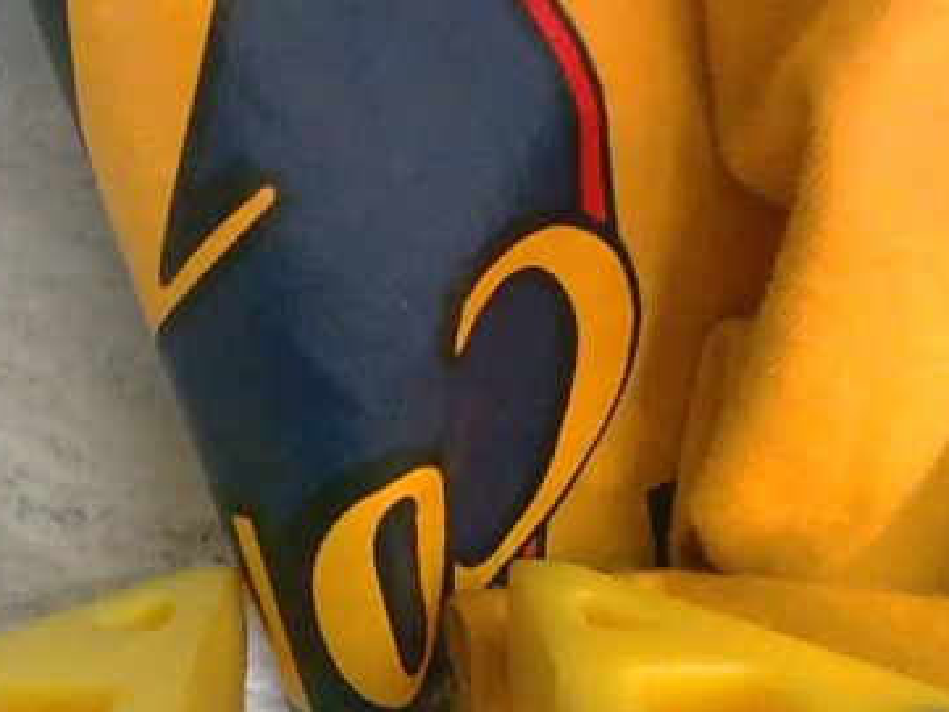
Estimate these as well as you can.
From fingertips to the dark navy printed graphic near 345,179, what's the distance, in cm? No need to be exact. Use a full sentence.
The straight-line distance between the gripper tips and the dark navy printed graphic near 345,179 is 4 cm.
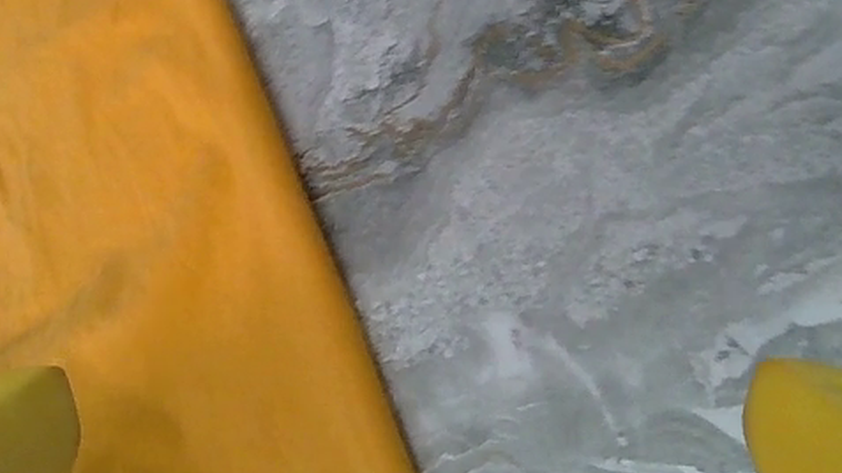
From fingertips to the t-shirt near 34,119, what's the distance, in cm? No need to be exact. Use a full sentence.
The straight-line distance between the gripper tips and the t-shirt near 34,119 is 26 cm.
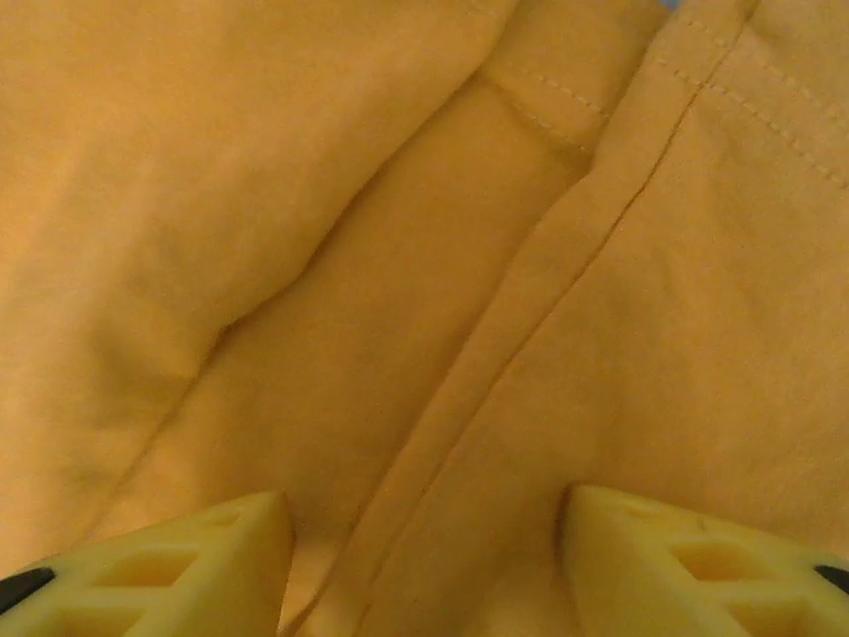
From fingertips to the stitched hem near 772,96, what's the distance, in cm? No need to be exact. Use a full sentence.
The straight-line distance between the gripper tips and the stitched hem near 772,96 is 9 cm.
